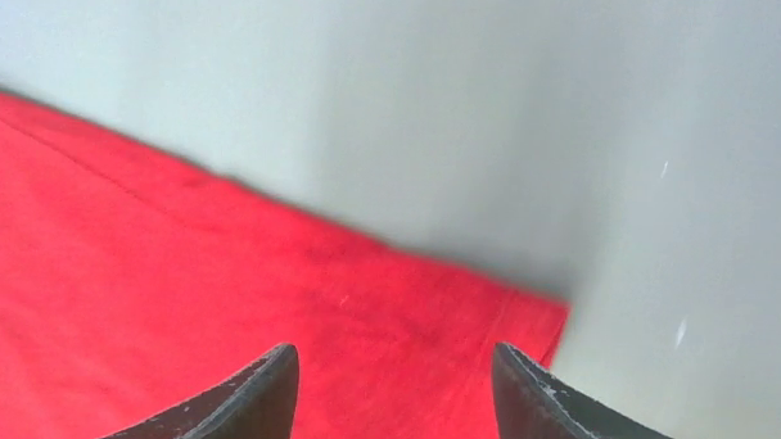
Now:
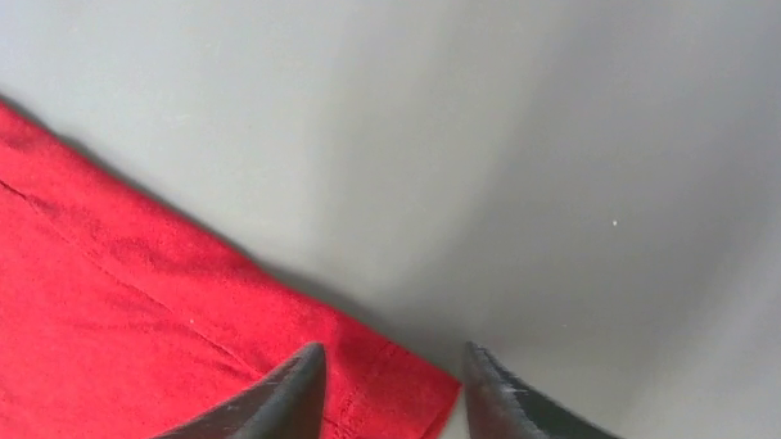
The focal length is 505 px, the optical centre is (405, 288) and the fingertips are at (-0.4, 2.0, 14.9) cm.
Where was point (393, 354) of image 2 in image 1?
[515, 295]
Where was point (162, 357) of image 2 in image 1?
[316, 336]
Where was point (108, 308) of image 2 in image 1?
[269, 303]
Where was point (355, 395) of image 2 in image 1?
[486, 333]
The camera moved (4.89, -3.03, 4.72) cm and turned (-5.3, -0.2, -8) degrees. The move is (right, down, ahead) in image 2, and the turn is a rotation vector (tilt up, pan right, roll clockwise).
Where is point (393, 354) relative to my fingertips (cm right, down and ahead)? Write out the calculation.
In image 1: (515, 295)
Lens distortion: small
Corrected for the turn = (515, 295) rotated by (5.3, 0.2, 8) degrees = (518, 264)
Shift in x = 518 − 393 = 125 px
Pixels from centre = 518 − 405 = 113 px
Depth = (focal length × move right − pixels from centre × move ahead) ÷ shift = (505 × 4.89 − 113 × 4.72) ÷ 125 = (2469.45 − 533.36) ÷ 125 = 1936.09 ÷ 125 = 15.5 cm
Right of the camera = (x − centre x) × depth ÷ focal length = (393 − 405) × 15.5 ÷ 505 = -0.4 cm
Down from the camera = (y − centre y) × depth ÷ focal length = (354 − 288) × 15.5 ÷ 505 = 2.0 cm
From the fingertips = (right, down, depth) − fingertips = (-0.4, 2.0, 15.5) − (-0.4, 2.0, 14.9) = (0.0, 0.0, 0.6) cm
If I closed now, would that point be between the fingertips? yes
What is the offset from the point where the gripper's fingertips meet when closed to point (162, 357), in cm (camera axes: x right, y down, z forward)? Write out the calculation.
In image 1: (316, 336)
Lens distortion: small
Corrected for the turn = (316, 336) rotated by (5.3, 0.2, 8) degrees = (316, 277)
Shift in x = 316 − 162 = 154 px
Pixels from centre = 316 − 405 = -89 px
Depth = (focal length × move right − pixels from centre × move ahead) ÷ shift = (505 × 4.89 − (-89) × 4.72) ÷ 154 = (2469.45 − (-420.08)) ÷ 154 = 2889.53 ÷ 154 = 18.8 cm
Right of the camera = (x − centre x) × depth ÷ focal length = (162 − 405) × 18.8 ÷ 505 = -9.0 cm
Down from the camera = (y − centre y) × depth ÷ focal length = (357 − 288) × 18.8 ÷ 505 = 2.6 cm
From the fingertips = (right, down, depth) − fingertips = (-9.0, 2.6, 18.8) − (-0.4, 2.0, 14.9) = (-8.6, 0.6, 3.9) cm
If I closed now, would that point be between the fingertips? no
